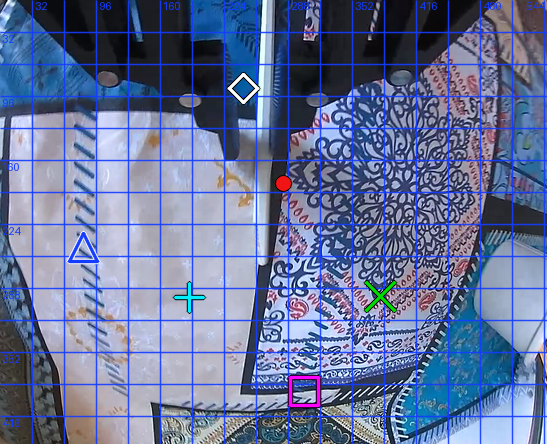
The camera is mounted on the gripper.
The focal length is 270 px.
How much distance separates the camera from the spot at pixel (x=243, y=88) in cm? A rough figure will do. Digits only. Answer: 12
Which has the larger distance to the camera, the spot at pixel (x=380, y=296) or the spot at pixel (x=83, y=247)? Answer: spot at pixel (x=380, y=296)
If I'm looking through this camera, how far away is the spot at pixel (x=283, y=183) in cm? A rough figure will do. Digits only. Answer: 14
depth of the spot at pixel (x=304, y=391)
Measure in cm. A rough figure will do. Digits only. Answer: 19
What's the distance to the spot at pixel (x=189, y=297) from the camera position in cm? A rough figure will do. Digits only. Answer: 15
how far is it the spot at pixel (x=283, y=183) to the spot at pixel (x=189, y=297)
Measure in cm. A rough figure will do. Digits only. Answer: 8
